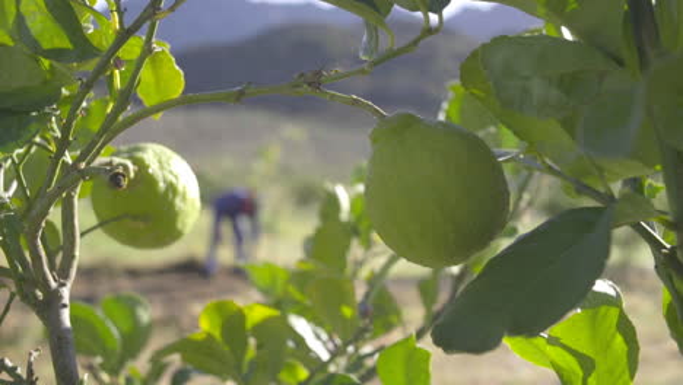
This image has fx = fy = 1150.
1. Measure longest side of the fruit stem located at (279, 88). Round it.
Approx. 0.18 metres.
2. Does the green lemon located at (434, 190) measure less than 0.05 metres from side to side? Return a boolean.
False
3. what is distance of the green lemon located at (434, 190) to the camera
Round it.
Approx. 0.57 metres.
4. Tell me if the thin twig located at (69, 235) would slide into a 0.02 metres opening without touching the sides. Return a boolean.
True
